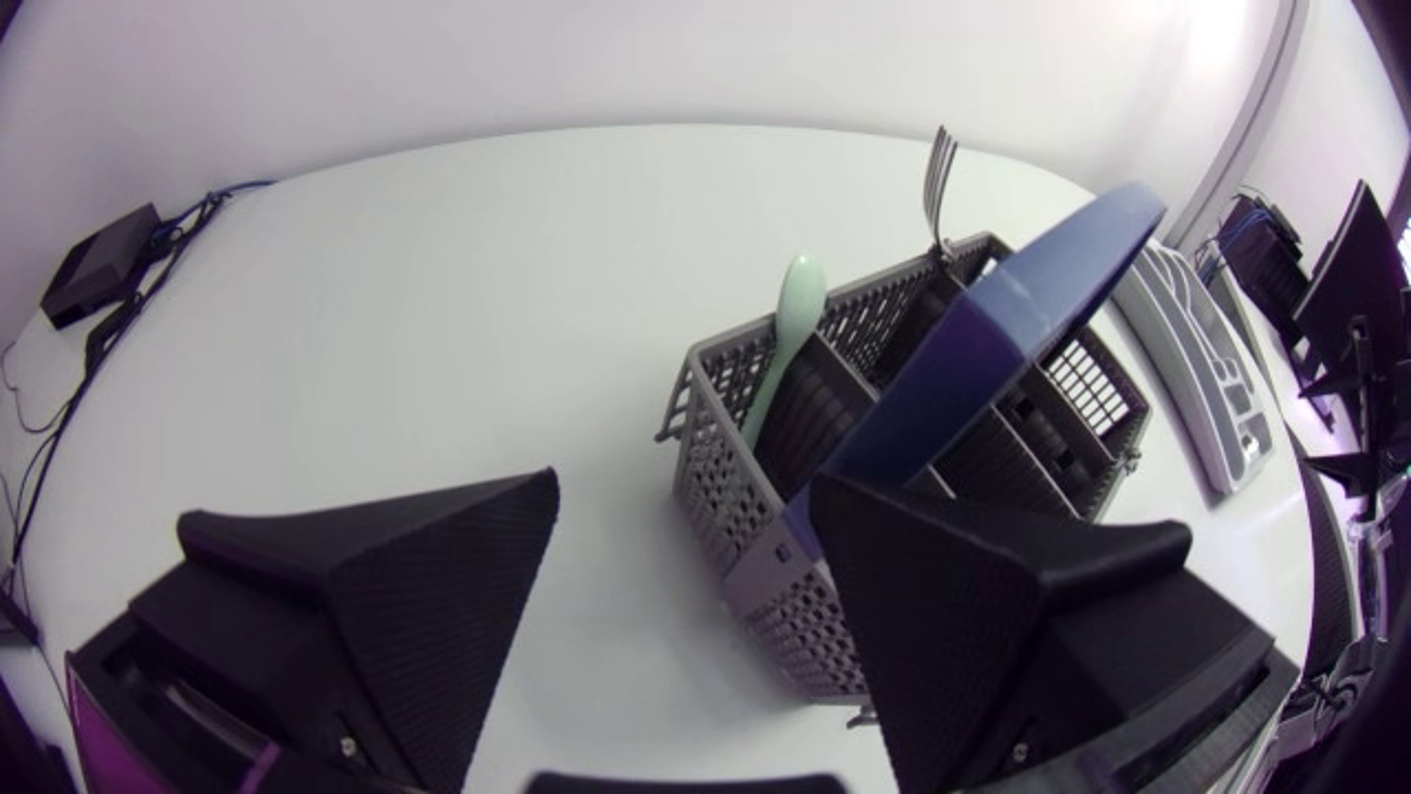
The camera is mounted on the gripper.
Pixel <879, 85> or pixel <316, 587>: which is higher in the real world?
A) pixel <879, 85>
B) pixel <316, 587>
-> B
